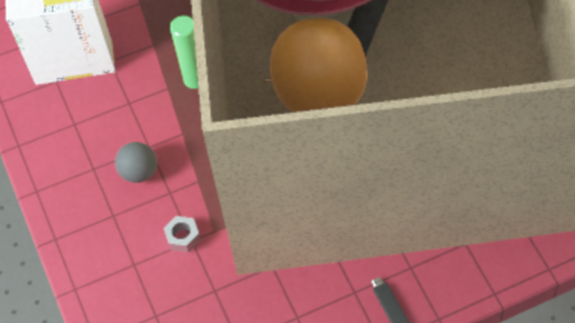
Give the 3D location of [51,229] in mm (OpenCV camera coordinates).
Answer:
(-198, 57, 1014)

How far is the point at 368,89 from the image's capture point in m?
1.063

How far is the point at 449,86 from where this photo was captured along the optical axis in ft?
3.473

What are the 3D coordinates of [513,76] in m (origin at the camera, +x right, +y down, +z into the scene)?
(0.203, -0.077, 1.059)

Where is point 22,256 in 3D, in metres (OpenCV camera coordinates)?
(-0.386, 0.140, 1.768)

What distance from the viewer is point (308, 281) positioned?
972 millimetres

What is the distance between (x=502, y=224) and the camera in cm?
95.5

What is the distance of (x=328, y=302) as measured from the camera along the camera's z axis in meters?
0.961

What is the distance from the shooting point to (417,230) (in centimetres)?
94.7

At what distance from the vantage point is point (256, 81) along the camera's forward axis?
1.075 meters

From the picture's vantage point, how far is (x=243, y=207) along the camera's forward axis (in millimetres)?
885

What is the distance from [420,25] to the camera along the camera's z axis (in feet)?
3.595
